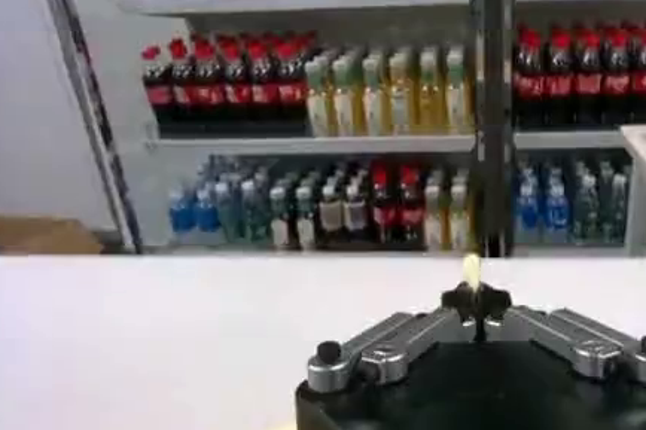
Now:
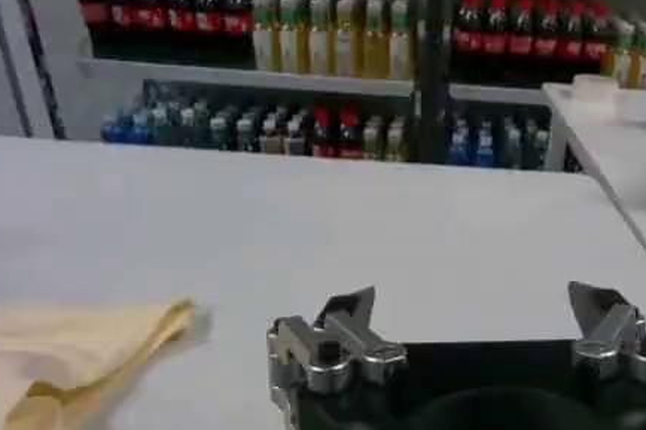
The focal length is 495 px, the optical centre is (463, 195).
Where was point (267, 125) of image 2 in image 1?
[326, 191]
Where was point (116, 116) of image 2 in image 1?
[182, 193]
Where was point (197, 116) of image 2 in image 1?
[257, 187]
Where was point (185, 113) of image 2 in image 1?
[246, 186]
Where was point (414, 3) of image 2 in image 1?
[470, 52]
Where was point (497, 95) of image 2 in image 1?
[567, 141]
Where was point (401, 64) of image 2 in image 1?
[460, 117]
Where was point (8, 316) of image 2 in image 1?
out of view
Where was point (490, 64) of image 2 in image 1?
[557, 108]
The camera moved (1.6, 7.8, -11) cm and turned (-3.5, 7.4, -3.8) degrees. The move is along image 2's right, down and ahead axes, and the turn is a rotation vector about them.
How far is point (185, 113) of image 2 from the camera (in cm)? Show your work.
Match in image 1: (246, 186)
Lens distortion: small
With the camera's turn undone = (246, 186) rotated by (3.5, -7.4, 3.8) degrees = (166, 136)
Disparity in y = 136 − 113 = 23 px
Pixels from centre = 136 − 195 = -59 px
Depth = (focal length × move down − pixels from centre × move ahead) / disparity = (495 × 7.8 − (-59) × (-11)) / 23 = (3861 − 649) / 23 = 3212 / 23 = 139.7 cm
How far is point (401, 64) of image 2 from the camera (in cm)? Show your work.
Match in image 1: (460, 117)
Lens distortion: small
With the camera's turn undone = (460, 117) rotated by (3.5, -7.4, 3.8) degrees = (402, 83)
Disparity in y = 83 − 64 = 19 px
Pixels from centre = 83 − 195 = -112 px
Depth = (focal length × move down − pixels from centre × move ahead) / disparity = (495 × 7.8 − (-112) × (-11)) / 19 = (3861 − 1232) / 19 = 2629 / 19 = 138.4 cm
